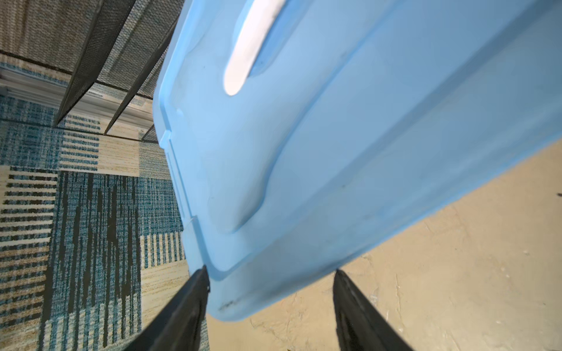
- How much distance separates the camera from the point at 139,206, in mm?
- Roughly 487 millimeters.
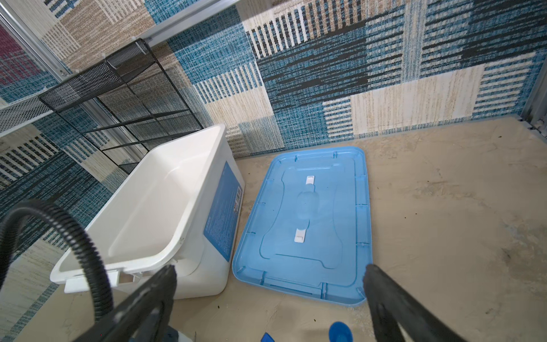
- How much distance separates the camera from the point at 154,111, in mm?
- Roughly 665 millimeters.
